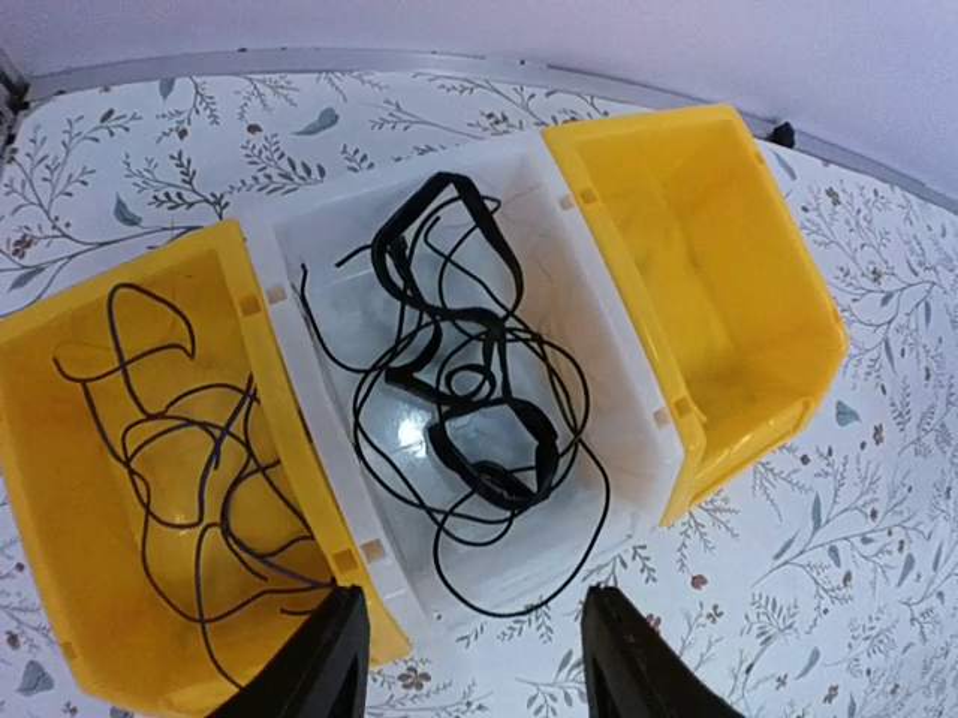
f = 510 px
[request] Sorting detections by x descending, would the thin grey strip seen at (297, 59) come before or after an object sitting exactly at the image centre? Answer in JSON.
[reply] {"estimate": "after"}
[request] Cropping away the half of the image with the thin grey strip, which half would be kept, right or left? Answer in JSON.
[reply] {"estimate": "right"}
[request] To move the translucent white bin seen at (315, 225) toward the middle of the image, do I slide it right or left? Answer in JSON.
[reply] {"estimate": "right"}
